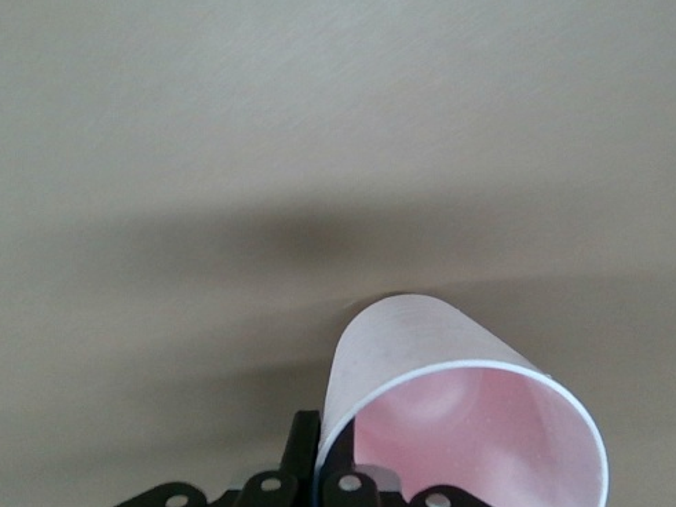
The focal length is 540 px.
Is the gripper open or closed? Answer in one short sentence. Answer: The gripper looks closed on the wall of the cup.
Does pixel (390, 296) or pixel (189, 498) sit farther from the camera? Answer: pixel (390, 296)
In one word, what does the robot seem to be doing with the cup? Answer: Grasping
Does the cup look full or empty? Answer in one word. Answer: Empty
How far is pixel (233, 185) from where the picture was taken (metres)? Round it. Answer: 0.20 m
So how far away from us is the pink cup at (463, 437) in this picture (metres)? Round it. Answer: 0.20 m
